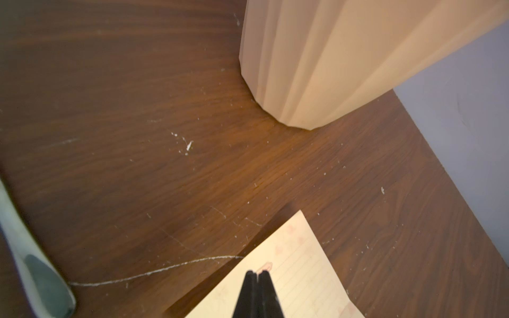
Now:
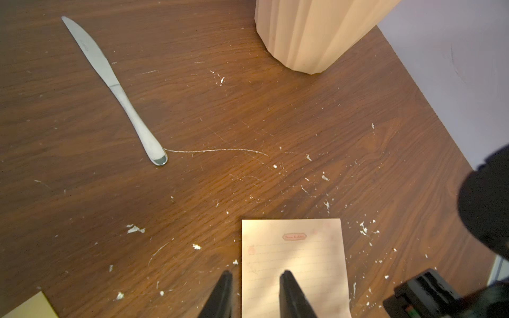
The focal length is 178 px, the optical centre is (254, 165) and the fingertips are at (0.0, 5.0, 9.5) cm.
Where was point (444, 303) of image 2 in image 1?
out of view
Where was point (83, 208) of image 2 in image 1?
out of view
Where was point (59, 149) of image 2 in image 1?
out of view
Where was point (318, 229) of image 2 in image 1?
out of view
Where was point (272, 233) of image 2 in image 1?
out of view
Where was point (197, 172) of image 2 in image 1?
[133, 316]
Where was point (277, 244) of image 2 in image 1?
out of view
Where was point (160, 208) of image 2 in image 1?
out of view
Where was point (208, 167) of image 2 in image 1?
[154, 302]
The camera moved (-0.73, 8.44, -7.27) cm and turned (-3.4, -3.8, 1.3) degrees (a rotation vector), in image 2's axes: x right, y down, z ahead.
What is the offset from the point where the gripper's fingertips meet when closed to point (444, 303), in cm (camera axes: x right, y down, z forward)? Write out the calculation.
Same point in image 1: out of view, so can't triangulate
Depth by eye ≈ 14.3 cm
Right of the camera ≈ 15.4 cm
Down from the camera ≈ 10.4 cm
From the fingertips = (right, down, depth) - fingertips = (15.4, 10.4, 14.3) - (0.0, 5.0, 9.5) = (15.4, 5.4, 4.8) cm
Between the fingers? no
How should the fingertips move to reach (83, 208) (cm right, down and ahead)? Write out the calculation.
Same point in image 1: out of view, so can't triangulate
Depth by eye ≈ 16.2 cm
Right of the camera ≈ -15.5 cm
Down from the camera ≈ 3.6 cm
From the fingertips = (right, down, depth) - fingertips = (-15.5, 3.6, 16.2) - (0.0, 5.0, 9.5) = (-15.5, -1.4, 6.7) cm
Between the fingers? no
